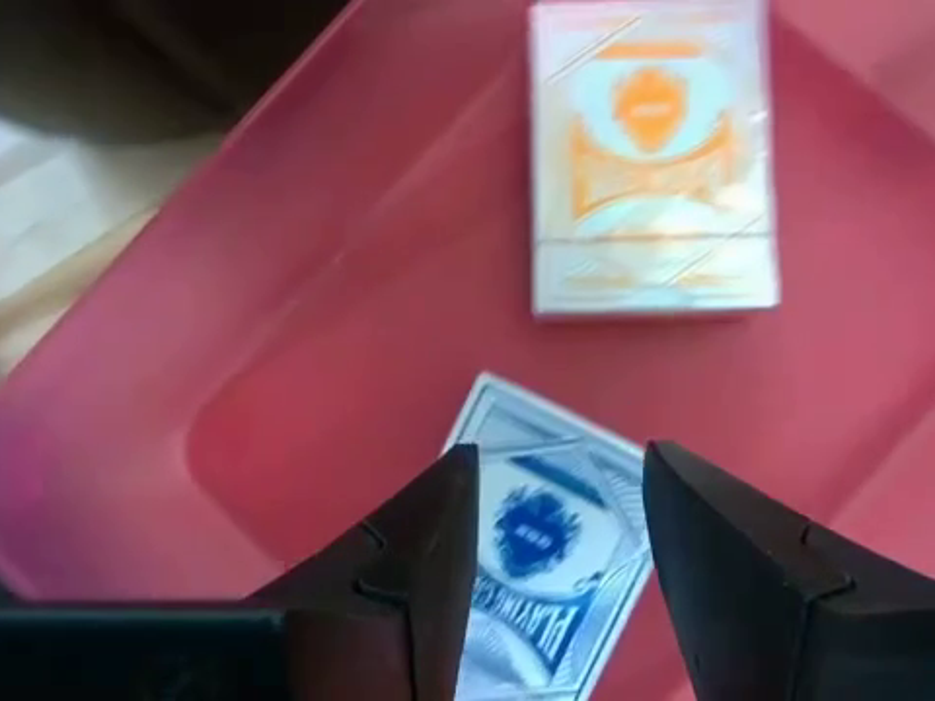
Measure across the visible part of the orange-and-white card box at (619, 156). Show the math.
True size ≈ 6.5 cm
Edges: (534, 158), (770, 155)
Size in pixels = √((770 − 534)² + (158 − 155)²) = 236 px
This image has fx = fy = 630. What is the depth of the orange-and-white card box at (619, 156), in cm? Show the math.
Distance from the camera = focal length × true size / size in pixels = 630 × 6.5 / 236 = 17.4 cm
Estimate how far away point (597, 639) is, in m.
0.169
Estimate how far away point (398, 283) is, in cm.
19.9
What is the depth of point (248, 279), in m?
0.191
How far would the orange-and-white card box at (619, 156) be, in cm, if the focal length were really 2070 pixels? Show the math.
Distance from the camera = focal length × true size / size in pixels = 2070 × 6.5 / 236 = 57.0 cm
